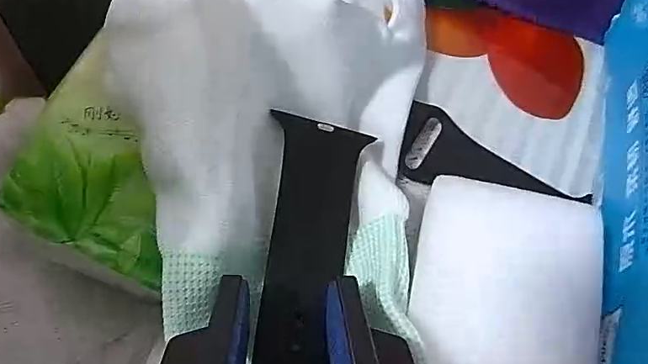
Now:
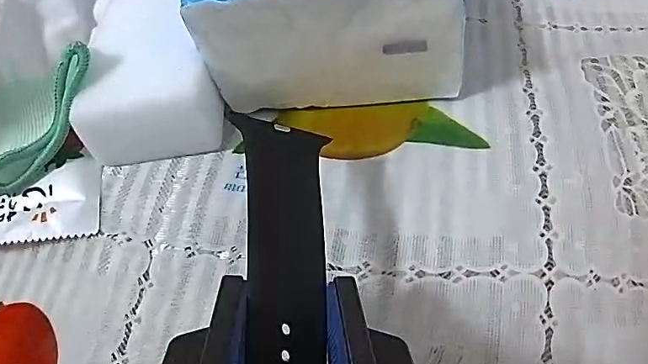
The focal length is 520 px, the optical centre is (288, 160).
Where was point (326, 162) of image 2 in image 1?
out of view
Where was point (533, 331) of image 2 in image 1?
out of view
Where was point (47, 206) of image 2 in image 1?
out of view
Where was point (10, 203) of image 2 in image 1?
out of view
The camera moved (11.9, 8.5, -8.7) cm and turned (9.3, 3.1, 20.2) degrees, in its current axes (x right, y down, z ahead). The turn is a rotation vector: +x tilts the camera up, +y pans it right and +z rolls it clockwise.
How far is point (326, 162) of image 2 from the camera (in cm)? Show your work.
Match in image 1: out of view, so can't triangulate
Estimated depth: about 17.7 cm
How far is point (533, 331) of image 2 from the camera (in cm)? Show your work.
Match in image 1: out of view, so can't triangulate
Estimated depth: about 12.9 cm
